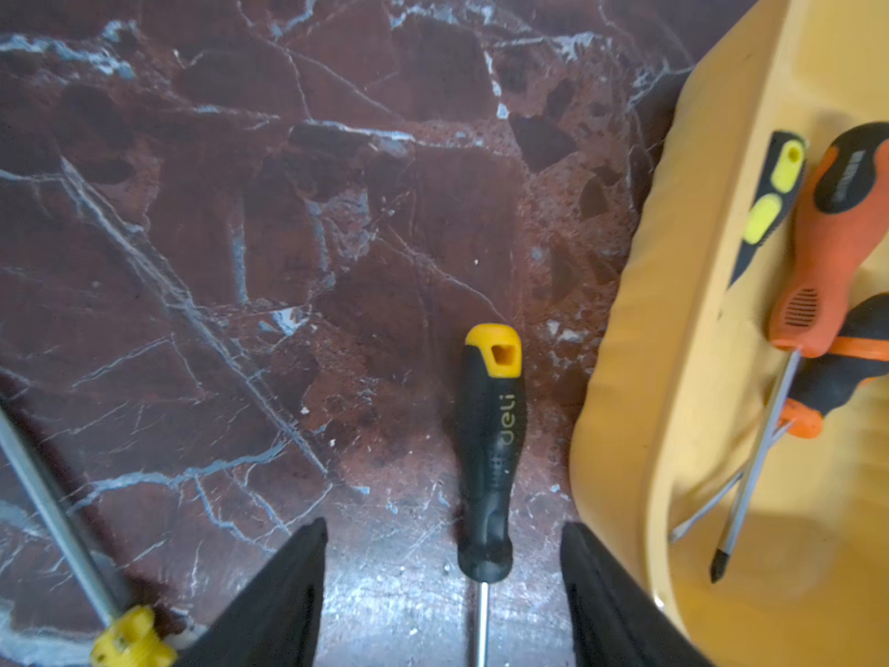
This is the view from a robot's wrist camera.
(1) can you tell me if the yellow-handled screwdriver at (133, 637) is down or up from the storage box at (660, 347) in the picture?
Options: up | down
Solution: down
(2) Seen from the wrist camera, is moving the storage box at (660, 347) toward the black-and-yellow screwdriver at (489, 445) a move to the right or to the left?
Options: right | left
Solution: left
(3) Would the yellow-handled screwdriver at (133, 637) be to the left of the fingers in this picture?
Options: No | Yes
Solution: Yes
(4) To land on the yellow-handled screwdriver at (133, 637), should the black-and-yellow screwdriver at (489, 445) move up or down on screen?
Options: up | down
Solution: down
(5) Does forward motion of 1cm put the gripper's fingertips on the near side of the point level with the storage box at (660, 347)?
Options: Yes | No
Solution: Yes
